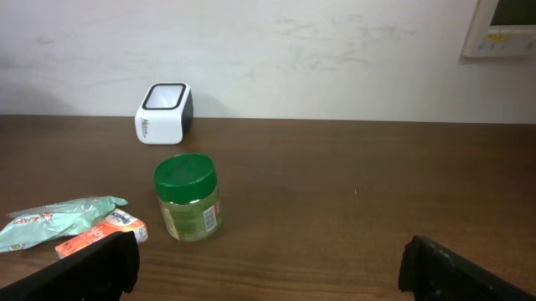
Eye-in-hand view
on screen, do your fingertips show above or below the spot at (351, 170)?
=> below
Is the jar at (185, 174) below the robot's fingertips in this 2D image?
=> no
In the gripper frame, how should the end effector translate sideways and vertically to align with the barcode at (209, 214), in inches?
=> left by 2.5, then down by 4.8
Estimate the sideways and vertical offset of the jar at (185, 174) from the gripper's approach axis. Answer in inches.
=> left by 3.4, then down by 2.9
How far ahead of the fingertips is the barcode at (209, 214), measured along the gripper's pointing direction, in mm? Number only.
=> 174
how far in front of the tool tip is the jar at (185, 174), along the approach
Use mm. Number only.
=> 180
